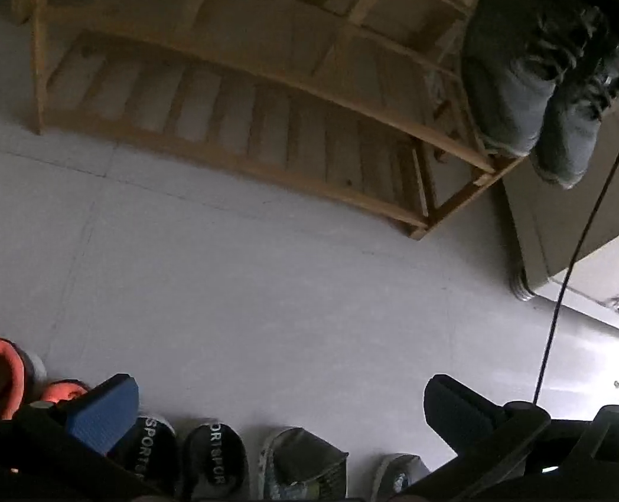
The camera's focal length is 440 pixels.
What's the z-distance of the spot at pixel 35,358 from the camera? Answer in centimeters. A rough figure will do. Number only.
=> 43
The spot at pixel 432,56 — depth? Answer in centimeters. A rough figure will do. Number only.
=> 115
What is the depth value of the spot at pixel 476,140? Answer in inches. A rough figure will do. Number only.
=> 26
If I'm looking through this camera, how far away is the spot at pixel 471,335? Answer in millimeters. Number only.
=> 766
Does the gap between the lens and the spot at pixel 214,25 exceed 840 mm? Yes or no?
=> No.
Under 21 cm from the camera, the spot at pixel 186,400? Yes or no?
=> No.
